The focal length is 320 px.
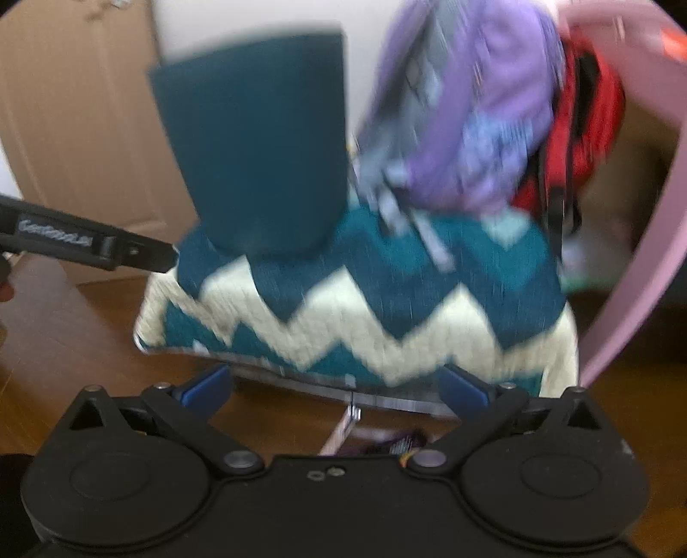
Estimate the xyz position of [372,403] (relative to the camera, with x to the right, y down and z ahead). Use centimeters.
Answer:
(6.3, 21.6, 59.1)

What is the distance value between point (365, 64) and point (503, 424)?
74.3 cm

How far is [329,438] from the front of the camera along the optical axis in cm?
63.5

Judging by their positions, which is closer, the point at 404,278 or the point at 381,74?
the point at 404,278

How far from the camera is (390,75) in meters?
0.411

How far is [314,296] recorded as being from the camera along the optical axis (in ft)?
1.277

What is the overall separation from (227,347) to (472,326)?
398 millimetres

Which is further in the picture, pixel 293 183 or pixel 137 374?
pixel 137 374

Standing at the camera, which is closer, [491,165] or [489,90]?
[489,90]

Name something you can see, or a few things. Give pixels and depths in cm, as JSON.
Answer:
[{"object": "dark teal trash bin", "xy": [262, 150], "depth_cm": 31.0}, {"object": "purple backpack", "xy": [481, 107], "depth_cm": 33.5}]

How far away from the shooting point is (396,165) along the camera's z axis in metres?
0.423

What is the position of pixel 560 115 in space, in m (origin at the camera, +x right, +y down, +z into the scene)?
(0.340, -0.270, 0.350)

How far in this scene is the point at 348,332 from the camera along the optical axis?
401 mm

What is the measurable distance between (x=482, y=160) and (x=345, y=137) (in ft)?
0.621

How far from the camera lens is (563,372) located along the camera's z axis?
13.37 inches

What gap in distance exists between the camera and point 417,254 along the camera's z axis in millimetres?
426

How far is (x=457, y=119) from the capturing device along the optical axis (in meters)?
0.351

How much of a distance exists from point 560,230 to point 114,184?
113.2 centimetres
